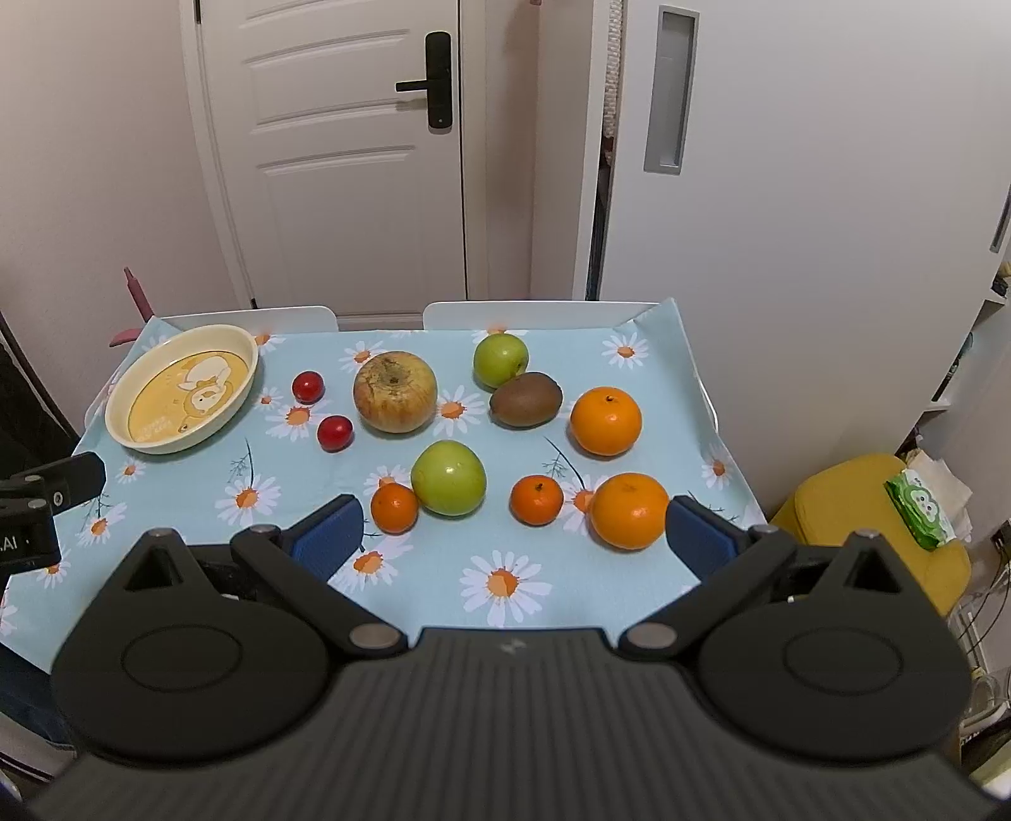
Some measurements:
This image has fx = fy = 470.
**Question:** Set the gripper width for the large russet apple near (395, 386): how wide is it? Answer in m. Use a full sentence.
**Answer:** For the large russet apple near (395, 386), the width is 0.07 m.

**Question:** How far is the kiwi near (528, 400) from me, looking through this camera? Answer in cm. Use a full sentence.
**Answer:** The range from the camera to the kiwi near (528, 400) is 42 cm.

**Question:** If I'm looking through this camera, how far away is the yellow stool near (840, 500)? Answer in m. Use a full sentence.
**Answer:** The yellow stool near (840, 500) lies at roughly 0.73 m from the camera.

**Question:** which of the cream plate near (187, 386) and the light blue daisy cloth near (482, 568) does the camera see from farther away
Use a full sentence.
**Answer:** Given the cream plate near (187, 386) and the light blue daisy cloth near (482, 568), the farther one from the lens is the cream plate.

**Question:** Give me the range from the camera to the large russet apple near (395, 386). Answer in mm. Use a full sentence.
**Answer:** In this image, the depth of the large russet apple near (395, 386) is roughly 394 mm.

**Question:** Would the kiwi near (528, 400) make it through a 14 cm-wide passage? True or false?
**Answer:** True

